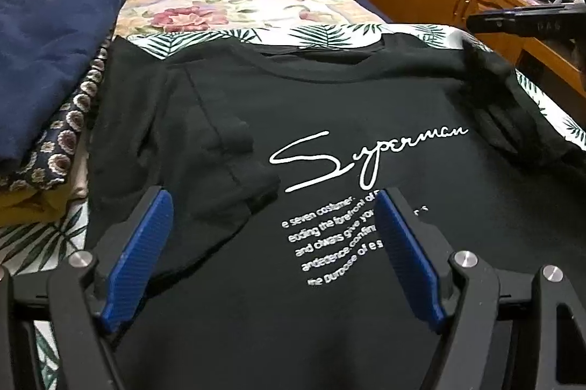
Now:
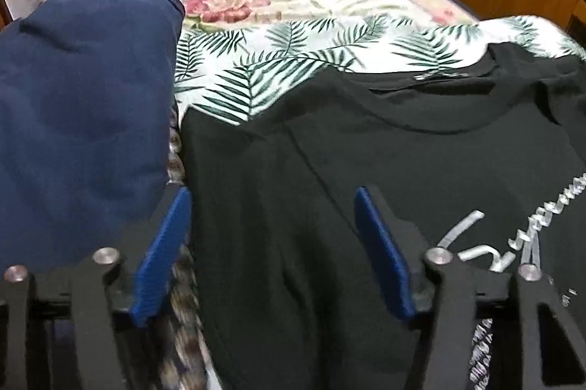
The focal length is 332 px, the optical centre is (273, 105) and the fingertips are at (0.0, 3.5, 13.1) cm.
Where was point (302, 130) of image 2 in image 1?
[196, 69]
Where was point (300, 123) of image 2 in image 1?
[196, 65]
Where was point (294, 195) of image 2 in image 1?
[177, 104]
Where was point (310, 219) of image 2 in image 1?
[181, 117]
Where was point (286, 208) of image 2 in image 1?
[167, 111]
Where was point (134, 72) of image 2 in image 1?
[87, 9]
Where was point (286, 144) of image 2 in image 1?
[181, 75]
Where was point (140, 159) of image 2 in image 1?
[77, 47]
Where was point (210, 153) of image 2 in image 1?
[122, 60]
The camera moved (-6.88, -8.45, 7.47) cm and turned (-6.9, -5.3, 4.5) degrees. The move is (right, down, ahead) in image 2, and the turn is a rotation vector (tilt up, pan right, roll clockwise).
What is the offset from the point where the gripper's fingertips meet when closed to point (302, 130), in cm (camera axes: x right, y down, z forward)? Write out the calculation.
Match in image 1: (196, 69)
Lens distortion: small
Corrected for the turn = (196, 69) rotated by (6.9, 5.3, -4.5) degrees = (222, 34)
Shift in y = 34 - 130 = -96 px
Pixels from centre = 34 - 105 = -71 px
Depth = (focal length * move down - pixels from centre * move ahead) / shift = (332 * (-8.45) - (-71) * 7.47) / (-96) = (-2805.4 - (-530.37)) / (-96) = -2275.03 / (-96) = 23.7 cm
Right of the camera = (x - centre x) * depth / focal length = (302 - 273) * 23.7 / 332 = 2.1 cm
Down from the camera = (y - centre y) * depth / focal length = (130 - 105) * 23.7 / 332 = 1.8 cm
Offset = (right, down, depth) - fingertips = (2.1, 1.8, 23.7) - (0.0, 3.5, 13.1) = (2.1, -1.7, 10.6) cm
Between the fingers? no
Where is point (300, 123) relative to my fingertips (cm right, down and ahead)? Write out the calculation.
Match in image 1: (196, 65)
Lens distortion: small
Corrected for the turn = (196, 65) rotated by (6.9, 5.3, -4.5) degrees = (222, 30)
Shift in y = 30 - 123 = -93 px
Pixels from centre = 30 - 105 = -75 px
Depth = (focal length * move down - pixels from centre * move ahead) / shift = (332 * (-8.45) - (-75) * 7.47) / (-93) = (-2805.4 - (-560.25)) / (-93) = -2245.15 / (-93) = 24.1 cm
Right of the camera = (x - centre x) * depth / focal length = (300 - 273) * 24.1 / 332 = 2.0 cm
Down from the camera = (y - centre y) * depth / focal length = (123 - 105) * 24.1 / 332 = 1.3 cm
Offset = (right, down, depth) - fingertips = (2.0, 1.3, 24.1) - (0.0, 3.5, 13.1) = (2.0, -2.2, 11.0) cm
Between the fingers? no
